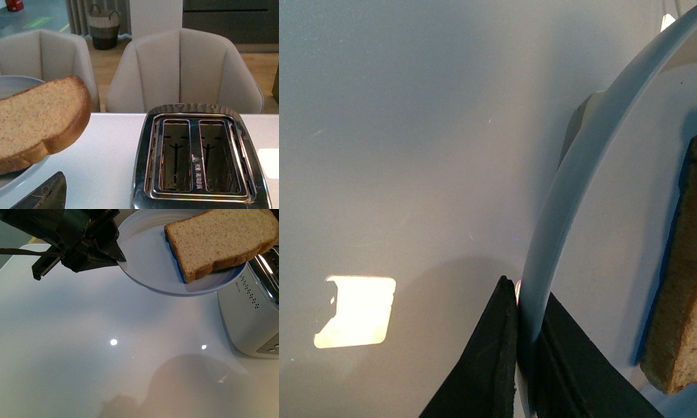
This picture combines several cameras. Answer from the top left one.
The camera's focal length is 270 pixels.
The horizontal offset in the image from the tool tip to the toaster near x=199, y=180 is 4.2 cm to the right.
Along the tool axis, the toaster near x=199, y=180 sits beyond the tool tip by 15.5 cm.
